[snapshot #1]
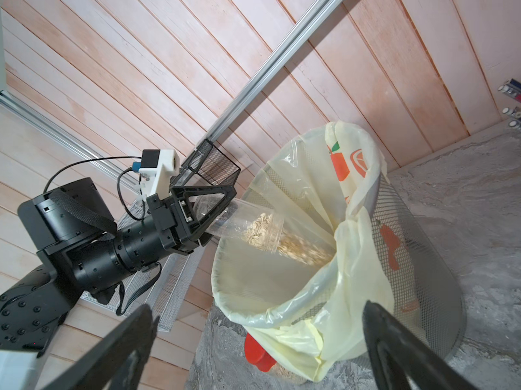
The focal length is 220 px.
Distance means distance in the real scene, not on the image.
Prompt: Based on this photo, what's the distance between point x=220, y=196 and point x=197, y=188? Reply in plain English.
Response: Straight-line distance, point x=220, y=196 to point x=197, y=188: 1.2 in.

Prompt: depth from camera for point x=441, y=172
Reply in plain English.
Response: The depth at point x=441, y=172 is 17.5 in.

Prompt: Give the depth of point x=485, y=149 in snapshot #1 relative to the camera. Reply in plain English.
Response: Seen from the camera, point x=485, y=149 in snapshot #1 lies at a depth of 15.8 in.

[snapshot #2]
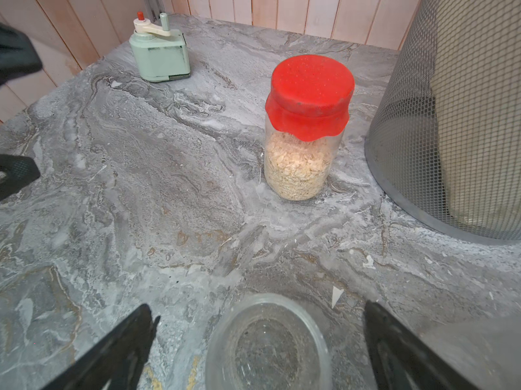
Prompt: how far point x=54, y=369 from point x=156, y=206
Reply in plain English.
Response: The actual distance between point x=54, y=369 and point x=156, y=206 is close to 6.1 in.

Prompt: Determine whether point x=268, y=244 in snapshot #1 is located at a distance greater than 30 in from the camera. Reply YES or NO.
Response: NO

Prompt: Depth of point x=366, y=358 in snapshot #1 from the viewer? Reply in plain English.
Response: The distance between the lens and point x=366, y=358 in snapshot #1 is 14.2 in.

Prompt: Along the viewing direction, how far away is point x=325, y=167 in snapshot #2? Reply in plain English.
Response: In camera coordinates, point x=325, y=167 in snapshot #2 has a depth of 8.5 in.

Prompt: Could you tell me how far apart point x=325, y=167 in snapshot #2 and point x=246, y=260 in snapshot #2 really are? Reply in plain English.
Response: Straight-line distance, point x=325, y=167 in snapshot #2 to point x=246, y=260 in snapshot #2: 4.8 in.

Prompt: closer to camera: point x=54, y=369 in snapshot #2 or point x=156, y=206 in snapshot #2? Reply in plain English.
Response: Depth-wise, of point x=54, y=369 in snapshot #2 and point x=156, y=206 in snapshot #2, the nearer is point x=54, y=369 in snapshot #2.

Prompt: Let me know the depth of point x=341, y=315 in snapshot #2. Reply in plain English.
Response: Point x=341, y=315 in snapshot #2 appears at a camera distance of 7.9 in.

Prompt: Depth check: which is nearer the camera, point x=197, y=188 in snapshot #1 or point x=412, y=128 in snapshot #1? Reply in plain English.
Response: Of point x=197, y=188 in snapshot #1 and point x=412, y=128 in snapshot #1, the one in front from the camera's view is point x=197, y=188 in snapshot #1.

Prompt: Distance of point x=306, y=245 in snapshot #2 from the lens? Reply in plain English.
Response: The camera is separated from point x=306, y=245 in snapshot #2 by 9.3 in.

